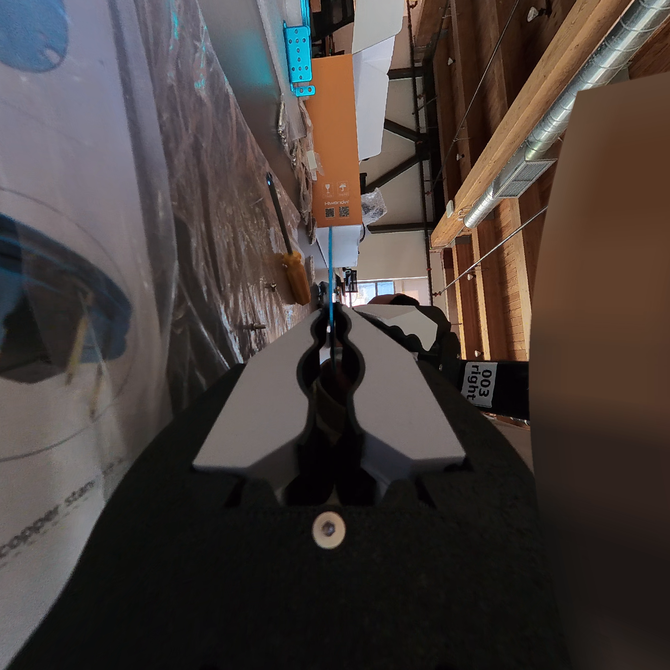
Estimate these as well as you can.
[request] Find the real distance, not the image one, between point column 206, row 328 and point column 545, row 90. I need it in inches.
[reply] 161.5
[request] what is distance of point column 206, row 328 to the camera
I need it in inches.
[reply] 4.4
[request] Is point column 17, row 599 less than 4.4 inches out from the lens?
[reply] yep
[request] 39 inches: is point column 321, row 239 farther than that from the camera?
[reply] nope
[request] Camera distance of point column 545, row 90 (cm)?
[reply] 272.8
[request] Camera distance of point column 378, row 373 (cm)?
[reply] 9.1
